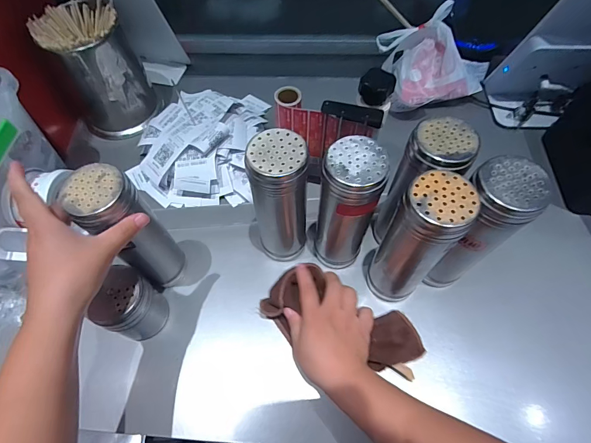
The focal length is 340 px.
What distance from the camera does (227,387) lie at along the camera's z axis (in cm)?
42.7

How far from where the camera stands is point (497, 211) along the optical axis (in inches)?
12.22

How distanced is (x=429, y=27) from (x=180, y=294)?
22.62 inches

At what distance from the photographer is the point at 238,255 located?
494mm

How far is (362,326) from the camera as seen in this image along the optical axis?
407 millimetres

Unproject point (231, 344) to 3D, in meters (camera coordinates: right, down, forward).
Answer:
(-0.085, 0.162, 0.449)

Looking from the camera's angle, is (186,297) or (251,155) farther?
(186,297)

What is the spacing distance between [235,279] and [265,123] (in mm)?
288

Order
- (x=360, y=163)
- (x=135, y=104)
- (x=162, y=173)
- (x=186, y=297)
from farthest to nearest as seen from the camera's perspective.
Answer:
(x=135, y=104) > (x=162, y=173) > (x=186, y=297) > (x=360, y=163)

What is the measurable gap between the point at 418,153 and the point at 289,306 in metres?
0.23

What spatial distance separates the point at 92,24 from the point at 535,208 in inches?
25.38

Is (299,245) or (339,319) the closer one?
(339,319)

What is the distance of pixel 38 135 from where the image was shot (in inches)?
18.89

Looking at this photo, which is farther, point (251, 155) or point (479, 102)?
point (479, 102)

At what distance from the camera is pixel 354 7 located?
0.71 m

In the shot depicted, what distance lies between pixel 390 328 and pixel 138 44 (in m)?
0.67

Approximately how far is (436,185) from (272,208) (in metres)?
0.17

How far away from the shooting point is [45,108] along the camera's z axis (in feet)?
1.88

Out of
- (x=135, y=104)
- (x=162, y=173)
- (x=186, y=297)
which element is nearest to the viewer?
(x=186, y=297)

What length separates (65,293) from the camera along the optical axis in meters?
0.26

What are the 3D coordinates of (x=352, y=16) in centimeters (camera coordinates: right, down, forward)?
(11.7, -42.4, 71.9)

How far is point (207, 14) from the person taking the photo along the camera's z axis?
2.496 ft

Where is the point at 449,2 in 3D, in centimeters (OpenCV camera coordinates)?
(25.4, -36.3, 58.4)
